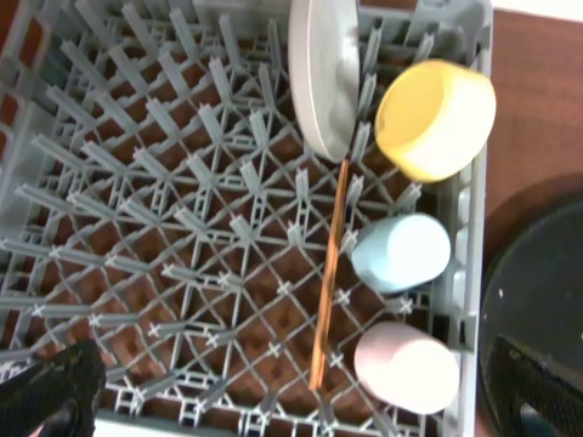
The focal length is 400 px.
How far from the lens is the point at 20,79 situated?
423mm

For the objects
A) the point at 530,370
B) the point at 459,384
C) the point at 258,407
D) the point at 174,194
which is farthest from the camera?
the point at 174,194

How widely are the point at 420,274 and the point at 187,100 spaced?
34.1cm

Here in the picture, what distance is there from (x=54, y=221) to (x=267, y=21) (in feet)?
1.116

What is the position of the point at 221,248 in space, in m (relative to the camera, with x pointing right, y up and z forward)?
(-0.076, -0.033, 0.435)

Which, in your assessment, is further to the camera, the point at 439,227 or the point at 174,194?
the point at 174,194

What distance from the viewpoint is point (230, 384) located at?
0.404 meters

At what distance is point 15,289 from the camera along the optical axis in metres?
0.435

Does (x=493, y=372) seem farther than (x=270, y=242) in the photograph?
No

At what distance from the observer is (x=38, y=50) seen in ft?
1.473

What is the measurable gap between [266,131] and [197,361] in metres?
0.258

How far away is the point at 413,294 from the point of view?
41.6 centimetres

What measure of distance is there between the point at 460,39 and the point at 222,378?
447 millimetres

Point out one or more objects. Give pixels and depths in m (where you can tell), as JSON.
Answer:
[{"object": "white-grey plate", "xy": [323, 73]}, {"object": "chopsticks", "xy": [329, 273], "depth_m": 0.409}, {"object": "light blue cup", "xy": [401, 251], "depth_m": 0.329}, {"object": "pink cup", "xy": [403, 368], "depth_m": 0.312}, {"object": "yellow bowl", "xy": [437, 119], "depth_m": 0.342}]

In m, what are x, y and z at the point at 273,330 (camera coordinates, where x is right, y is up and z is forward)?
(-0.018, -0.119, 0.416)

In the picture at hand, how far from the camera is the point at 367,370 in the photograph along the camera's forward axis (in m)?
0.349

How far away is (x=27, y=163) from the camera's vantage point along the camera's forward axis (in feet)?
1.439

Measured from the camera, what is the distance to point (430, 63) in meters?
0.362
